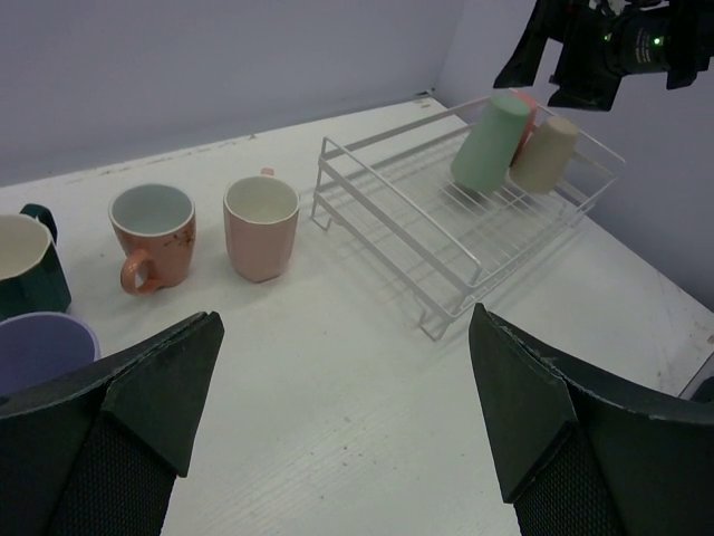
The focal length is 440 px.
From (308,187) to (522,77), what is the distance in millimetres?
336

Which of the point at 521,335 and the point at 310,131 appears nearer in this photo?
the point at 521,335

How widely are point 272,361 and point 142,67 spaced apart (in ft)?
1.464

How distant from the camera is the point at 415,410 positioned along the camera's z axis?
1.544ft

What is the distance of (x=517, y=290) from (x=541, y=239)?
0.133 metres

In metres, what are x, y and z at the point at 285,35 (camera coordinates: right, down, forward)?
(-0.126, -0.377, 0.690)

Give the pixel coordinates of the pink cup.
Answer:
(261, 223)

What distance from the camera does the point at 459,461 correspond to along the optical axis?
443mm

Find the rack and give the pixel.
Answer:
(446, 240)

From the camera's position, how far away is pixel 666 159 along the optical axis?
70.2 centimetres

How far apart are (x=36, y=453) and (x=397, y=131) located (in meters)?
0.629

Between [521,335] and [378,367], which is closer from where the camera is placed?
[521,335]

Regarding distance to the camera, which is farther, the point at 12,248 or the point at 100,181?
the point at 100,181

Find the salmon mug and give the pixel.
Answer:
[153, 230]

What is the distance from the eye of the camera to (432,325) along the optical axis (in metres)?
0.551

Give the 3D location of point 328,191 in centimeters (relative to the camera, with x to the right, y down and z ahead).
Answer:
(-5.5, -12.4, 67.6)

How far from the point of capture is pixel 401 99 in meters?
0.975

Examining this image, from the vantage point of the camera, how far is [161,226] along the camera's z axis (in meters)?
0.485

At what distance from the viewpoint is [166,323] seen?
0.475 m

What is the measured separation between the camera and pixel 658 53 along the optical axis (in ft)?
1.263
